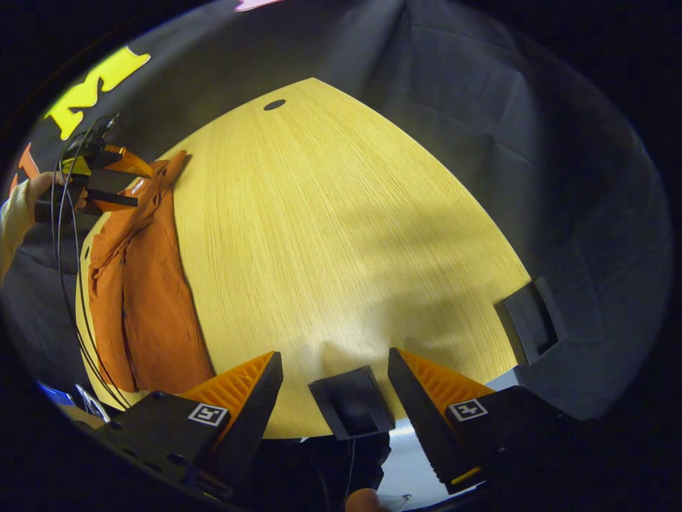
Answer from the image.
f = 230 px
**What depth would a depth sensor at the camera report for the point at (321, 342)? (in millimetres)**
184 mm

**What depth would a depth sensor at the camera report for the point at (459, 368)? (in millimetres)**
148 mm

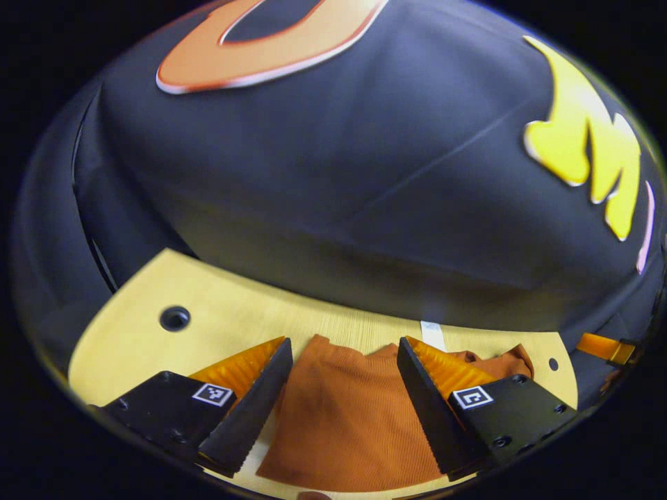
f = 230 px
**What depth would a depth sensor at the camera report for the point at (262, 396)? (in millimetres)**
79 mm

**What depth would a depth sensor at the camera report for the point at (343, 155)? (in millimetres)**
198 mm

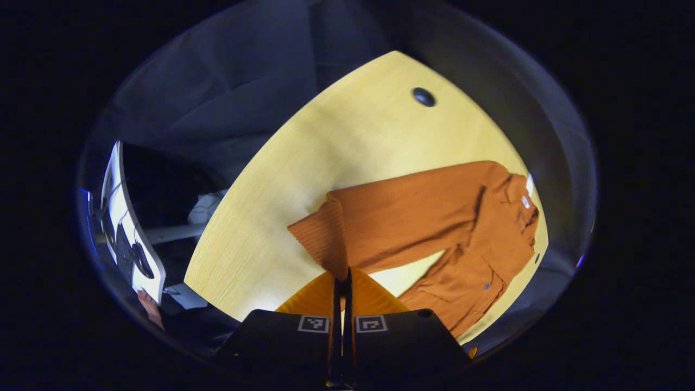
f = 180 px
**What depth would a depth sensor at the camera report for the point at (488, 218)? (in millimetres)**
255 mm

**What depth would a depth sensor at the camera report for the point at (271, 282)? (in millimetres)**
205 mm

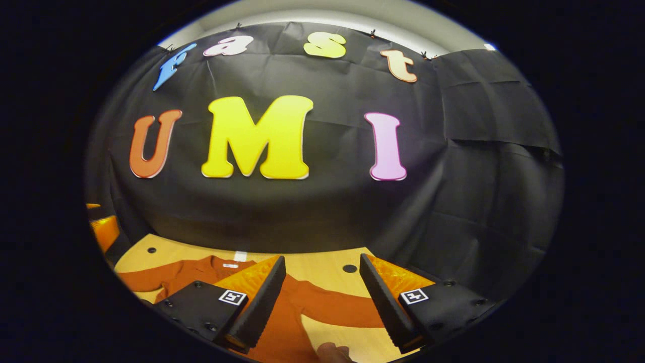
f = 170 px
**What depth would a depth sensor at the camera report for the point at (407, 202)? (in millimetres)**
647 mm

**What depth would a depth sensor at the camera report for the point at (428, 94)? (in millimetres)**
593 mm

